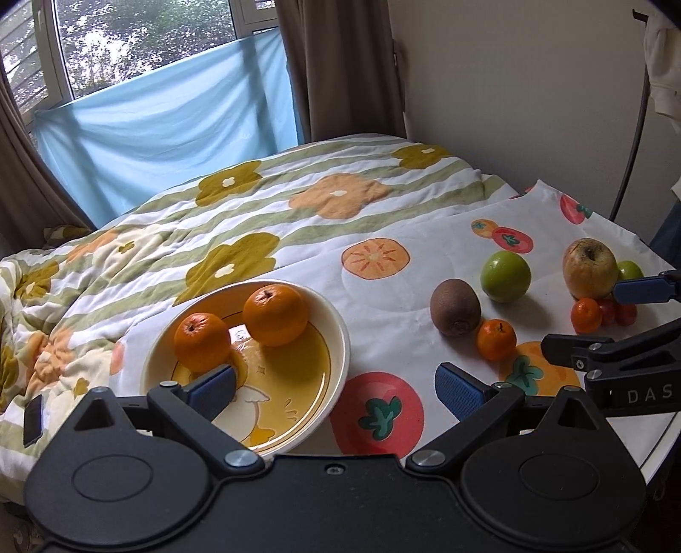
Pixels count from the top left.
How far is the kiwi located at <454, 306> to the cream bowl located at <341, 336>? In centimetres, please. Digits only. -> 10.6
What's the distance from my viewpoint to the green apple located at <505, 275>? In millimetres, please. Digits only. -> 283
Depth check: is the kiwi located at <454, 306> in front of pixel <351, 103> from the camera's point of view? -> yes
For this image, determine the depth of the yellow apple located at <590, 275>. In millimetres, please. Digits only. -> 255
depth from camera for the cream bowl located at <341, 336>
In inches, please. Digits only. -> 10.4
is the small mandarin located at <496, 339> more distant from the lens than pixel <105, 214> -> no
